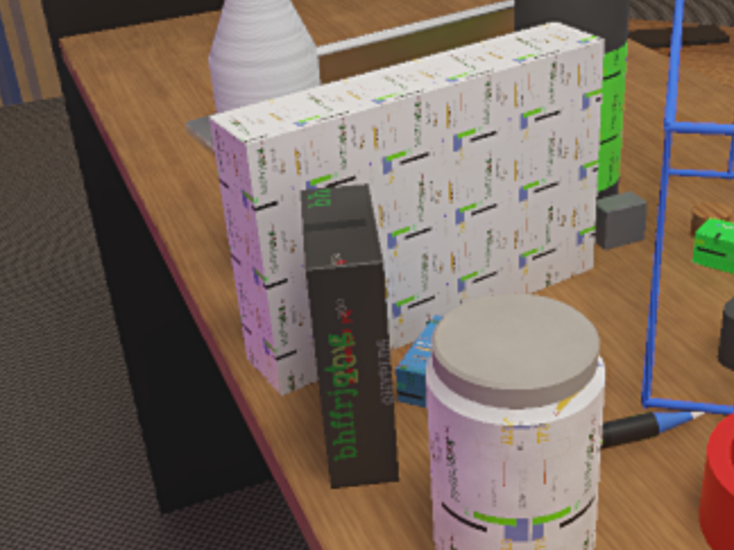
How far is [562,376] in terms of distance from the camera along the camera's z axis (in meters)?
0.485

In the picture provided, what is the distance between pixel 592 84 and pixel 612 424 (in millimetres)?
248

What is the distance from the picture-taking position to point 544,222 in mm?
779

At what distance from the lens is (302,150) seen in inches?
25.34

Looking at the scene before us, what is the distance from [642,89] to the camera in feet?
3.736

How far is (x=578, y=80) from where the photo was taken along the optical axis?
0.738m

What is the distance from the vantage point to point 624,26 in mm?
799

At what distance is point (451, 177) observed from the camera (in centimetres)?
71.4

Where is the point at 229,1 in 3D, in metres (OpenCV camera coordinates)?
(-0.092, -0.184, 0.721)

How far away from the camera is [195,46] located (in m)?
1.359

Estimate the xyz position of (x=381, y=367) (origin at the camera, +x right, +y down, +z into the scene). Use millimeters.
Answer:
(8, 52, 591)

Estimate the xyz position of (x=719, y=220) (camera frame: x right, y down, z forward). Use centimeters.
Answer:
(27.5, -4.2, 82.4)

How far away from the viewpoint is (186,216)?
0.955 m
